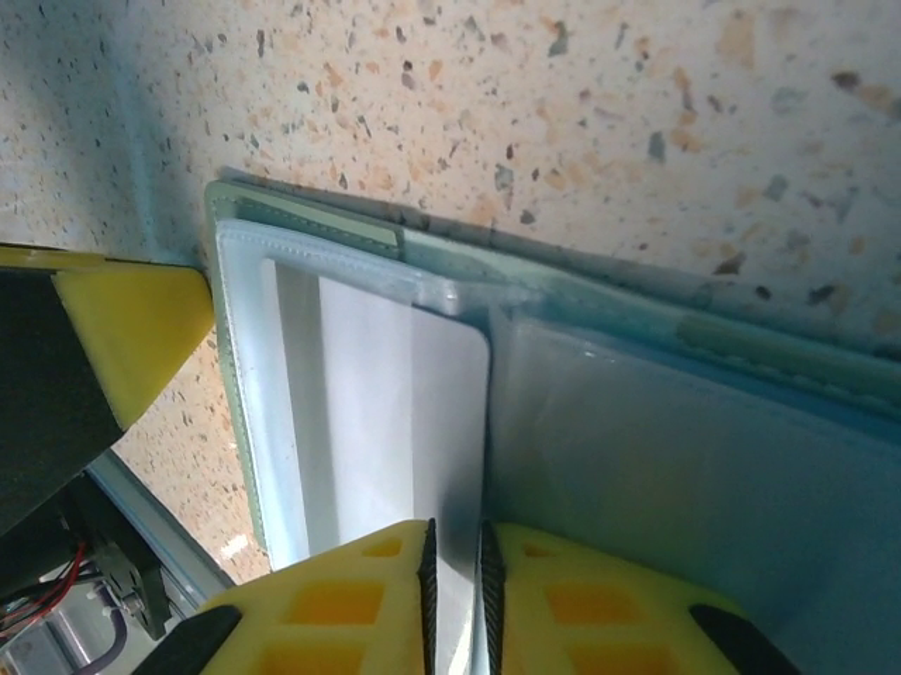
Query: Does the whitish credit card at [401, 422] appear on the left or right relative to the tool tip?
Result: left
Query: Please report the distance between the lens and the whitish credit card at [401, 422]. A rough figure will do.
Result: 10 centimetres
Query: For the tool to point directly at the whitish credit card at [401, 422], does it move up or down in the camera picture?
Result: up
